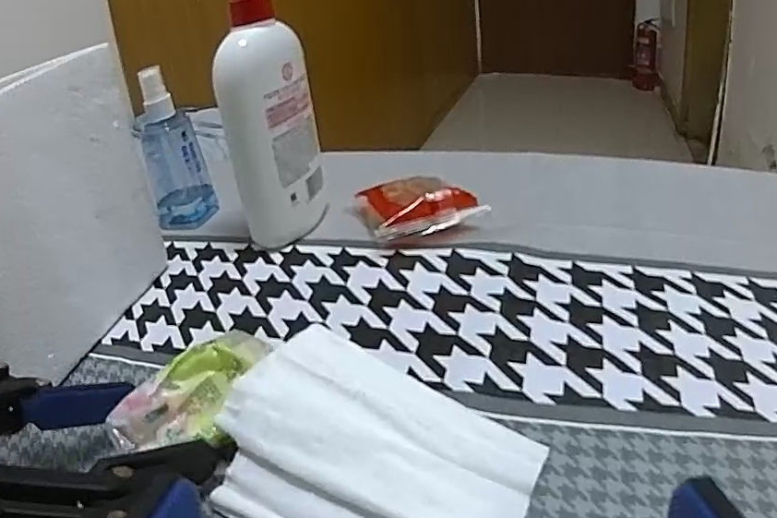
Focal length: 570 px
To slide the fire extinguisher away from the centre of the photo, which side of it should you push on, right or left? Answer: left
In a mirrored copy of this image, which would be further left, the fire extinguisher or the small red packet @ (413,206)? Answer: the fire extinguisher
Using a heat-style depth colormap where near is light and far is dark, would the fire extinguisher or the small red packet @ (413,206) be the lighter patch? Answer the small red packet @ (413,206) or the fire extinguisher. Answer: the small red packet
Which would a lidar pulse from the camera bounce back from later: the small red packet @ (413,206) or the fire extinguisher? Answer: the fire extinguisher
